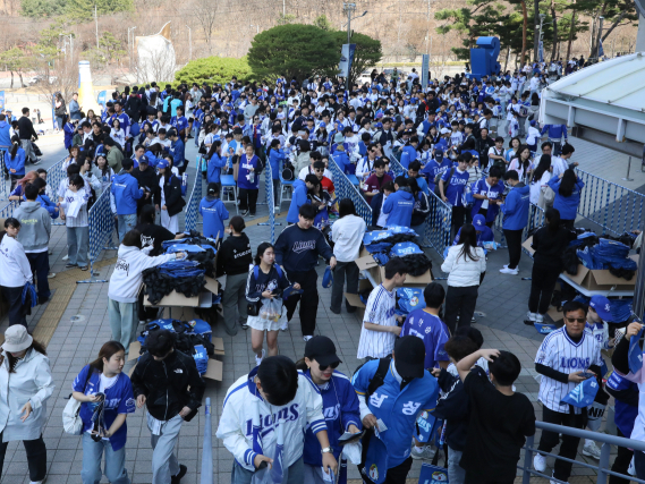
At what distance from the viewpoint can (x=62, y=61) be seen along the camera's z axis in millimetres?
37224

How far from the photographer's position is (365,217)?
11012 millimetres

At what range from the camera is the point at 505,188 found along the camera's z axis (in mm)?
12169

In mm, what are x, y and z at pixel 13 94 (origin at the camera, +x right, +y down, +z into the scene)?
(-22301, -10620, 47178)

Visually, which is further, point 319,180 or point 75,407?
point 319,180

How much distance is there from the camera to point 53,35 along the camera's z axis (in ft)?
182

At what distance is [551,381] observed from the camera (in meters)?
5.57

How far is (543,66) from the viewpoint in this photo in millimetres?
37452

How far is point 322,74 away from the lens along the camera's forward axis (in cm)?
4069

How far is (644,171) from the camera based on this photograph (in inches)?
684

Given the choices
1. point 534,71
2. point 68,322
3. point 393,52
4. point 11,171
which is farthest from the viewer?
point 393,52

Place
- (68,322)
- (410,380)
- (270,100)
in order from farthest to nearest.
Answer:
(270,100) > (68,322) > (410,380)

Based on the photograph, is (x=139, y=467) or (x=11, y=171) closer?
(x=139, y=467)

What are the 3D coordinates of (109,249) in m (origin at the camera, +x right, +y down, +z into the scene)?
(-3.83, 0.14, 11.77)

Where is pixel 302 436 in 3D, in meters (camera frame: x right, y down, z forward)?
(-0.12, 1.18, 3.96)

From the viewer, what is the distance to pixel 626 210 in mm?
12120

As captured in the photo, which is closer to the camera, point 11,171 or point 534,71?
point 11,171

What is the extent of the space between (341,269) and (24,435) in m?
4.89

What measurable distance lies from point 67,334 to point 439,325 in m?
5.04

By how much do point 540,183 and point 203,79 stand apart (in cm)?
3054

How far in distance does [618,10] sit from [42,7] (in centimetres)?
6460

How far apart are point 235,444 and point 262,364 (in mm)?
508

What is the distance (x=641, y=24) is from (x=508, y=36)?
112ft
